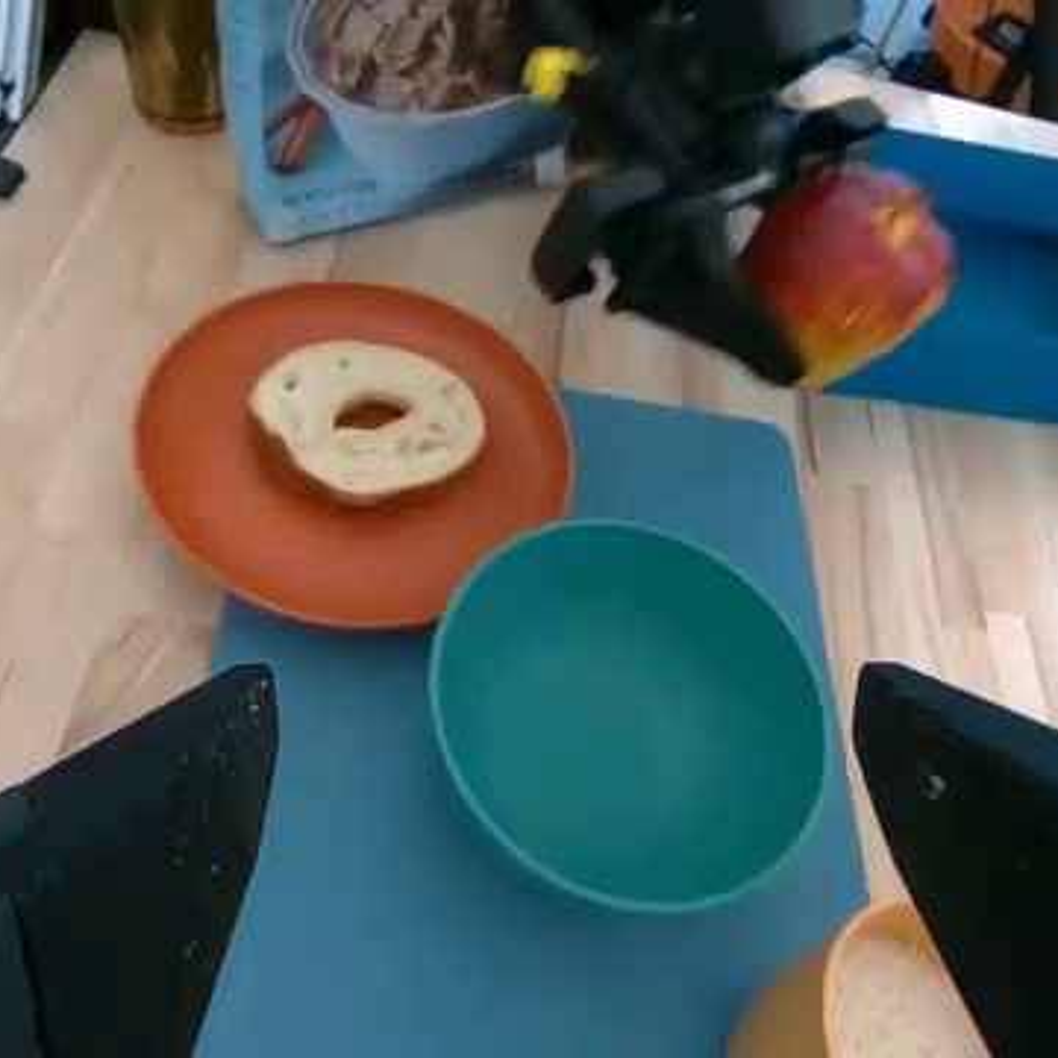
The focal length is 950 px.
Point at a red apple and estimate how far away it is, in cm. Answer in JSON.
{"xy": [850, 263], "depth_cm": 33.9}
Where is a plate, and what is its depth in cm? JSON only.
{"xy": [348, 568], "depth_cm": 41.5}
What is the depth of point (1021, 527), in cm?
52.6
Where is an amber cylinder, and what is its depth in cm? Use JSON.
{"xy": [163, 54], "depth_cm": 54.6}
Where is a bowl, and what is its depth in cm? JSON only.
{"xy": [627, 703], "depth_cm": 40.0}
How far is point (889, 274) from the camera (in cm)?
33.7
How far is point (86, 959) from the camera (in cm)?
6.4
